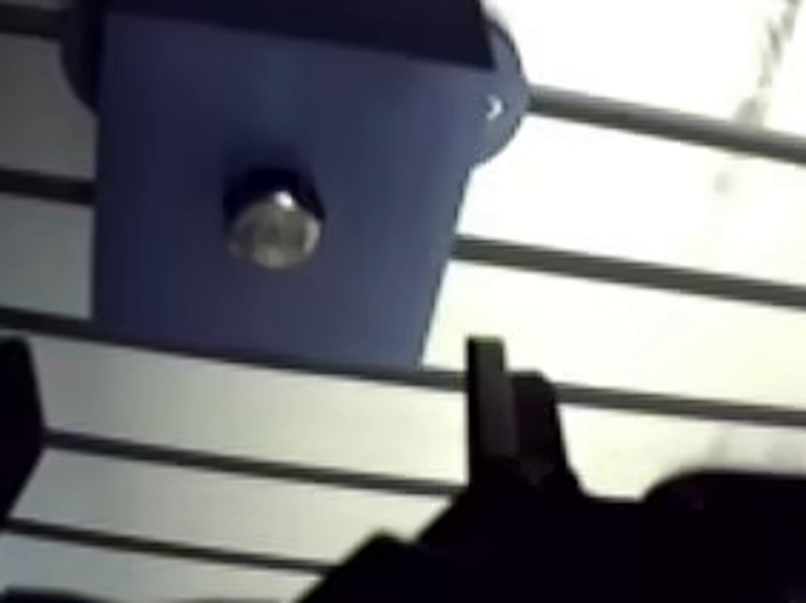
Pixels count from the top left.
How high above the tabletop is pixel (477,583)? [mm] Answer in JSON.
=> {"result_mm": 192}
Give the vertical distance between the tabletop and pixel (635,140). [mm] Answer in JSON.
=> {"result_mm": 0}
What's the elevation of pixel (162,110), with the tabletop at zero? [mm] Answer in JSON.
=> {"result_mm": 70}
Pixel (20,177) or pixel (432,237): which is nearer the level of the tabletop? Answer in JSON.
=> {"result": "pixel (20,177)"}
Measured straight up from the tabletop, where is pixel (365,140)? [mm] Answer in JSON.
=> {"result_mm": 70}
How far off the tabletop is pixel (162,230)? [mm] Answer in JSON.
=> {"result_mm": 71}
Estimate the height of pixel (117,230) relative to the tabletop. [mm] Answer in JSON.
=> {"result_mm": 71}
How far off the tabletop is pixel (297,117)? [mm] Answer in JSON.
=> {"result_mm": 70}
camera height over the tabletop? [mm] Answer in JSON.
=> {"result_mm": 256}
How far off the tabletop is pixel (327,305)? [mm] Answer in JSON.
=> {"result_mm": 71}
